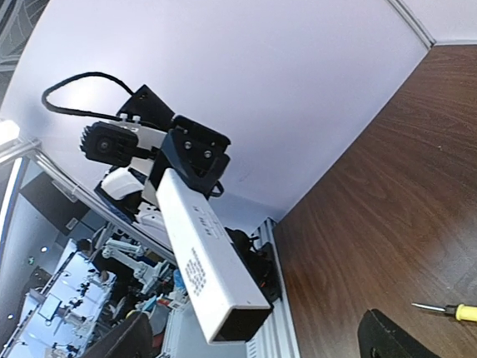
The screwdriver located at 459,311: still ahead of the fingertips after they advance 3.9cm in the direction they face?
Yes

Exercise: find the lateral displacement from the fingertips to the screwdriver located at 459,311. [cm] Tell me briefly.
Roughly 22.8cm to the right.

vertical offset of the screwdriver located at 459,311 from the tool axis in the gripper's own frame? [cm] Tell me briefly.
Looks like 14.0cm down.

